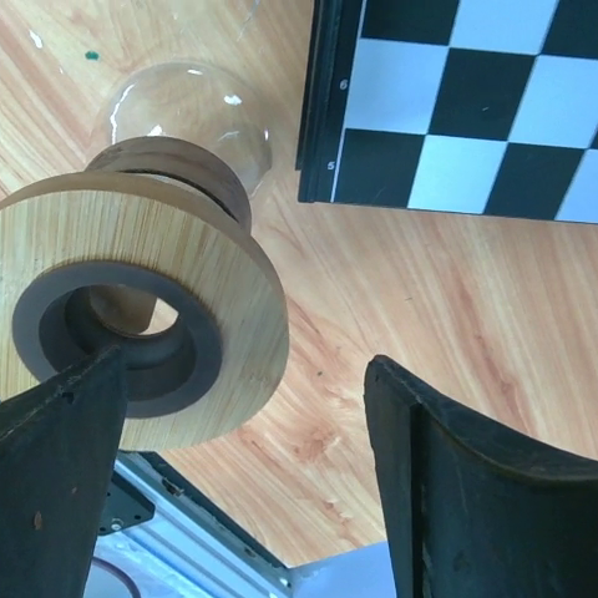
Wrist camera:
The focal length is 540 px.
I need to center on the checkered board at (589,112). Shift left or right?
Right!
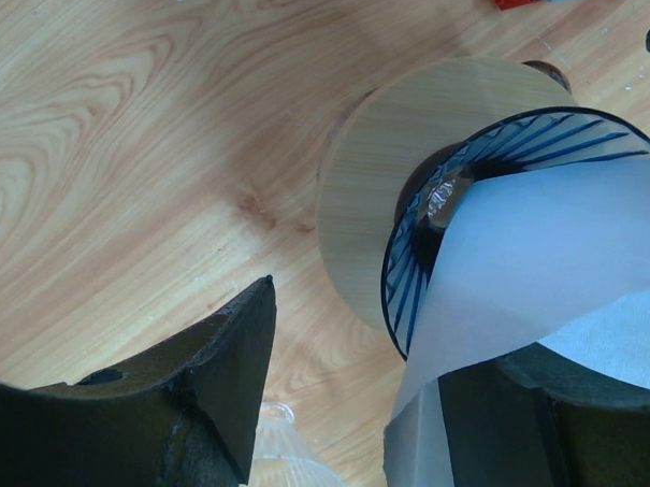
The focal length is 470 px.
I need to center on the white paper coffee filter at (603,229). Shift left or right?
Right!
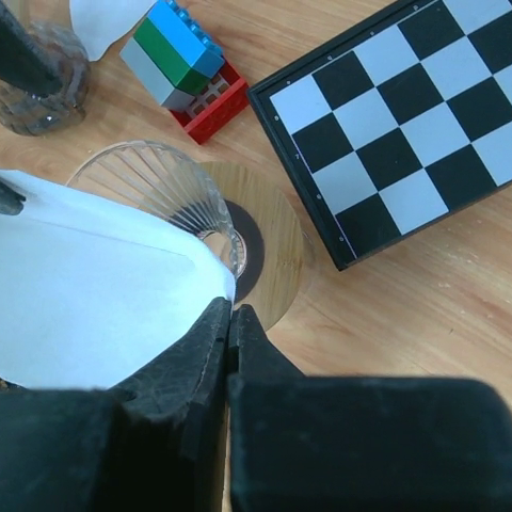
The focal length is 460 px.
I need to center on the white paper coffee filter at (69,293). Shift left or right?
Left!
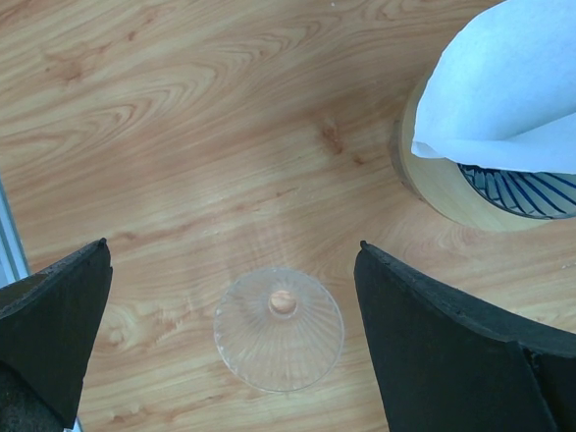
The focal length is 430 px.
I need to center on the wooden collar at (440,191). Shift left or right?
Right!
